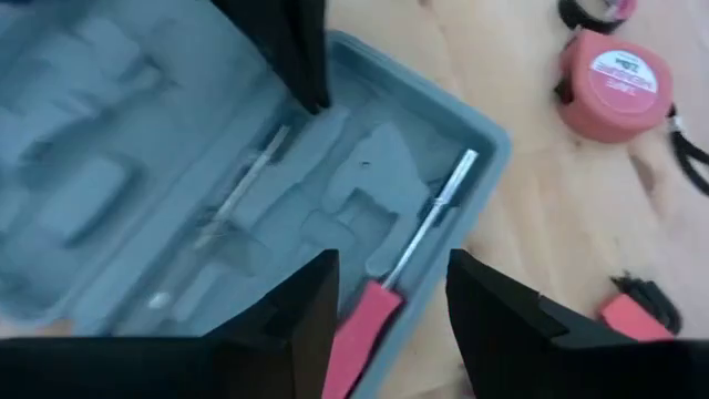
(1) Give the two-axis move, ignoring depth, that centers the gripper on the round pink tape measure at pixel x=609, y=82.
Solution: right: 14.0 cm, up: 4.8 cm
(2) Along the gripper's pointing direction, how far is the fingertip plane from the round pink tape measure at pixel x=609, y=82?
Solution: 12.6 cm
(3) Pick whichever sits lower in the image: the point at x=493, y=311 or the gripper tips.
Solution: the point at x=493, y=311
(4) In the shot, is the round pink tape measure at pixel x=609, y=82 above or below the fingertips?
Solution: above
